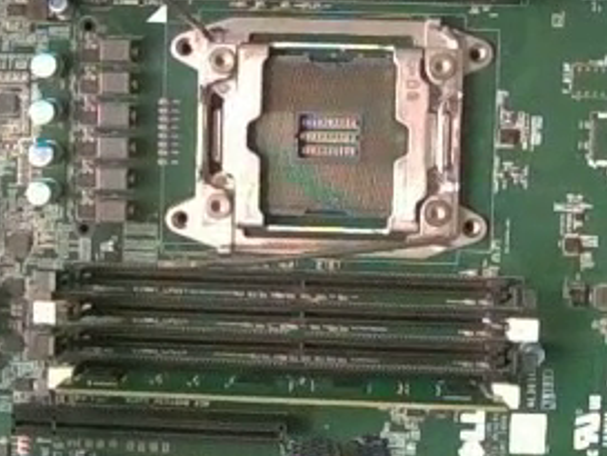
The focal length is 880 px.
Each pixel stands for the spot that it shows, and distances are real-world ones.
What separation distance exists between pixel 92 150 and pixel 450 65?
119mm

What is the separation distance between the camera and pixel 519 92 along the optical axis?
28.1 centimetres

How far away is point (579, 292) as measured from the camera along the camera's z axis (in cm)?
28.6

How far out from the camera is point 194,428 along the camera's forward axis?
0.939ft

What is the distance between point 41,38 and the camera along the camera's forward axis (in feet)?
0.926

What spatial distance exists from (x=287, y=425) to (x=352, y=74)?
0.116 m

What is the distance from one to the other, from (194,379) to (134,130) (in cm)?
8.4

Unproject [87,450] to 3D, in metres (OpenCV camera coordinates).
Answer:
(-0.072, 0.074, 0.295)

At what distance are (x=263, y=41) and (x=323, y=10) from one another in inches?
0.87

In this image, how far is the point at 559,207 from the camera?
28.4cm

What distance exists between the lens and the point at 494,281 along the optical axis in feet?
0.926

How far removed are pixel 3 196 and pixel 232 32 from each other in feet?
0.306

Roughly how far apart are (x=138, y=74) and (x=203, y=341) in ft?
0.293

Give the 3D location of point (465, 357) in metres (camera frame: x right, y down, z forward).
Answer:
(0.052, 0.041, 0.284)

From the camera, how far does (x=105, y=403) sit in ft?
0.956

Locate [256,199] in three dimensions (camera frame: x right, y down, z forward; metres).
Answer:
(-0.015, -0.009, 0.279)

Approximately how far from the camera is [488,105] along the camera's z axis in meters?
0.282

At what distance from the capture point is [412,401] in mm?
285
